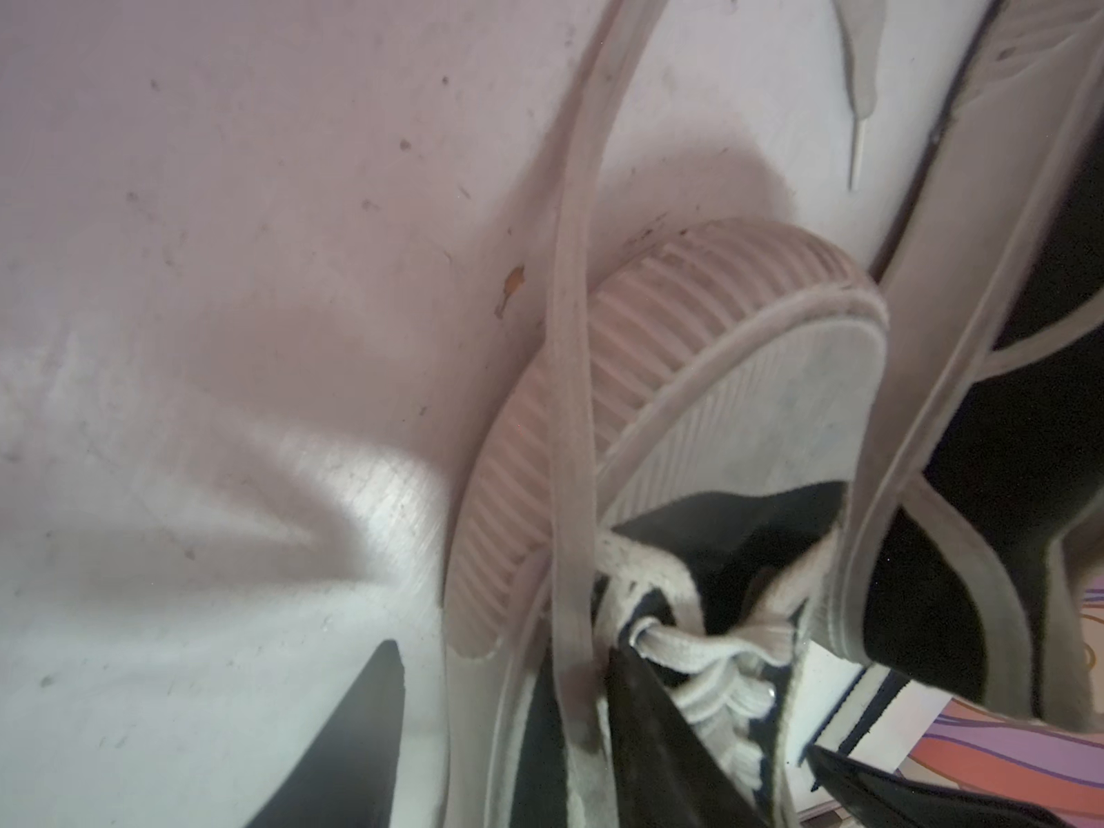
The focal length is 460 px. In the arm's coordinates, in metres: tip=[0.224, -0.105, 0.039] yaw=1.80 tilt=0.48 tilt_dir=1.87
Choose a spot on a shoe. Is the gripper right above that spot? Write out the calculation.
Shoe: at (1016, 418)
Going straight down, the gripper lands at: (499, 670)
Gap right in the picture ≈ 0.130 m
Gap up in the picture ≈ 0.036 m
Picture right, in the arm's axes = (cos(yaw), sin(yaw)) = (cos(1.80), sin(1.80)) = (-0.227, 0.974)
Picture up, in the arm's axes = (-sin(yaw), cos(yaw)) = (-0.974, -0.227)
Move = gap right × picture right + gap up × picture up = 0.130 × (-0.227, 0.974) + 0.036 × (-0.974, -0.227) = (-0.065, 0.118) m
Goal = tip + move = (0.224, -0.105) + (-0.065, 0.118) = (0.159, 0.013) m
Length of the move = √((-0.065)² + 0.118²) = 0.135 m
Lined up (within 0.02 m)? 0.135 ≥ 0.02, so no
